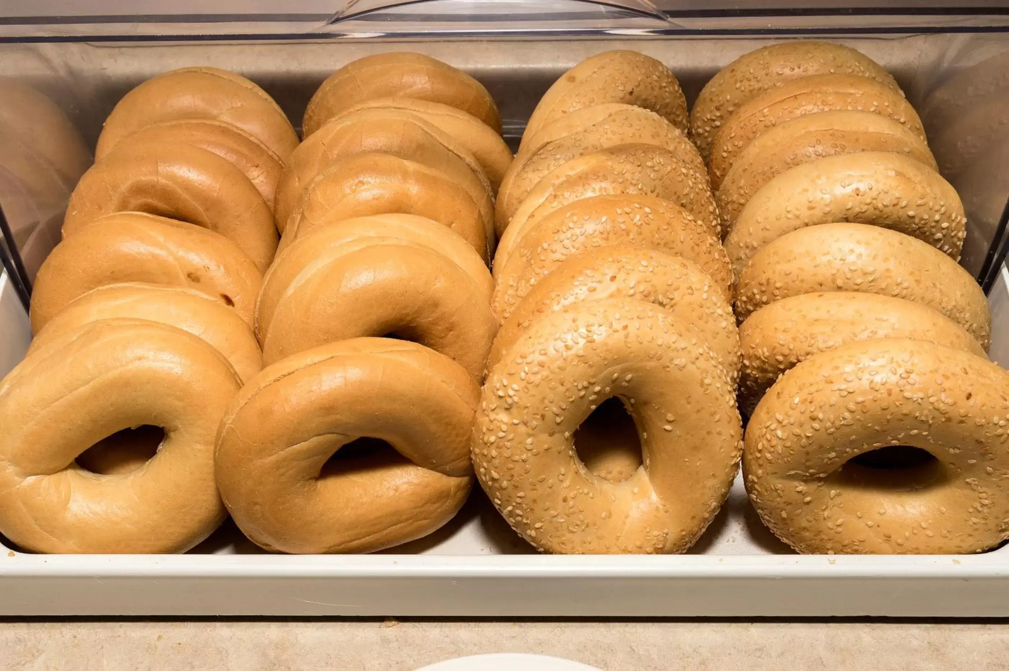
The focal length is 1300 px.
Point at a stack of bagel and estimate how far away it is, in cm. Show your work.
Location: (609, 322)
Edges: (609, 552), (614, 52)
Size in pixels = sqrt((614 - 609)**2 + (552 - 52)**2) = 500 px
True size ~ 20.1 cm
Depth = focal length * true size / size in pixels = 1300 * 20.1 / 500 = 52.3 cm
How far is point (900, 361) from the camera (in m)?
0.486
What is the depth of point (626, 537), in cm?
52.1
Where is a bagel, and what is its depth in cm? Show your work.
Location: (569, 396)
Edges: (472, 442), (739, 422)
Size in pixels = sqrt((739 - 472)**2 + (442 - 422)**2) = 268 px
True size ~ 10.5 cm
Depth = focal length * true size / size in pixels = 1300 * 10.5 / 268 = 50.9 cm
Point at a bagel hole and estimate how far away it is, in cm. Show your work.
Location: (894, 468)
Edges: (841, 469), (942, 468)
Size in pixels = sqrt((942 - 841)**2 + (469 - 468)**2) = 101 px
True size ~ 4.2 cm
Depth = focal length * true size / size in pixels = 1300 * 4.2 / 101 = 54.1 cm
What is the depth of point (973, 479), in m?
0.511
